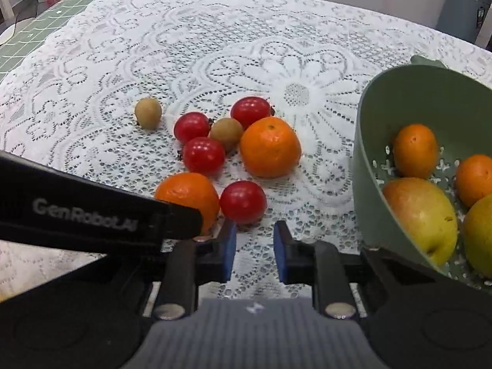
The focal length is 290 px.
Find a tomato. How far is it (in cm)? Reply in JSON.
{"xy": [243, 202], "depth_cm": 18.8}
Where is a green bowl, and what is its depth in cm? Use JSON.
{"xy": [455, 99], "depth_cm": 20.9}
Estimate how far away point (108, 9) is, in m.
0.450
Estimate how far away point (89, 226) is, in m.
0.070
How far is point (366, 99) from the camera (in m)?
0.176
